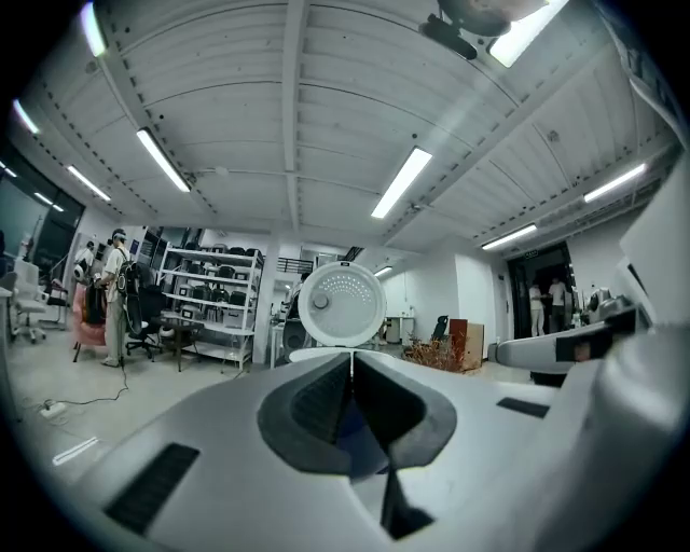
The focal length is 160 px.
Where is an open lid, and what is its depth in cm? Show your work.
Pixel: (341, 307)
Opposite edges: (299, 304), (385, 304)
Size in the image = 385 - 299 = 86 px
Real size ≈ 26.3 cm
Distance from the camera = focal length × real size / size in the image = 160 × 26.3 / 86 = 48.9 cm
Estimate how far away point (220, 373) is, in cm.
172.6
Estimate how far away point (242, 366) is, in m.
2.078
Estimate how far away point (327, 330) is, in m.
0.463
